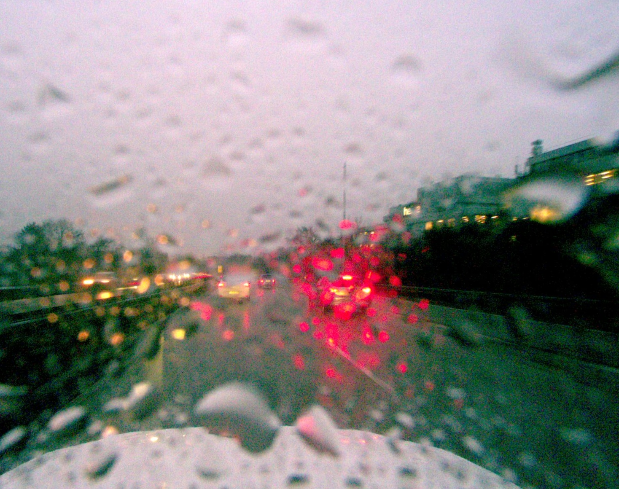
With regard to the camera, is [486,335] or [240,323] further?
[240,323]

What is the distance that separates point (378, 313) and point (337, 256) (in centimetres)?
239

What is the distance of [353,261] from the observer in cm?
1475

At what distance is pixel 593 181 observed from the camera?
1807cm

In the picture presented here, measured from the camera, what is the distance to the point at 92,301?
30.9 ft

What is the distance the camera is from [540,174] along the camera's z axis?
231 ft

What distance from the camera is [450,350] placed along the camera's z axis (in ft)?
26.4

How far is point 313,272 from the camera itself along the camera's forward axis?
14.7m

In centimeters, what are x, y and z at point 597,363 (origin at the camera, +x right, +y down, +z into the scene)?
(456, 194, 751)

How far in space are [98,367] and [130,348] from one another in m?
1.75

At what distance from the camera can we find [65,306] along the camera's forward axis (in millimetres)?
8485

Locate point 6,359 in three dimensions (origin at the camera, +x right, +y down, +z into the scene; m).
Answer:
(-4.90, 1.82, 5.76)

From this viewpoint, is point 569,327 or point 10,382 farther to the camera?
point 569,327

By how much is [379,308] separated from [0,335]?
11.8 metres

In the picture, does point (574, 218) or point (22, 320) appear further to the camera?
point (574, 218)

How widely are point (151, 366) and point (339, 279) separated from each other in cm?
916

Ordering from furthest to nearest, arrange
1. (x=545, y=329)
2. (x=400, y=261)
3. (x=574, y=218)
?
(x=400, y=261), (x=574, y=218), (x=545, y=329)

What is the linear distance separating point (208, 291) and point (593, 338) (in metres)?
14.8

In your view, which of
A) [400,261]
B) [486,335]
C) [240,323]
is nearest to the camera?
[486,335]

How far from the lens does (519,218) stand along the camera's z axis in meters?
23.6

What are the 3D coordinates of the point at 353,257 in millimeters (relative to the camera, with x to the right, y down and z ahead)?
(1403, 476, 14706)

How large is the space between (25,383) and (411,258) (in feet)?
96.9

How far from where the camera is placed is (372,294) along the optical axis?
14751 mm
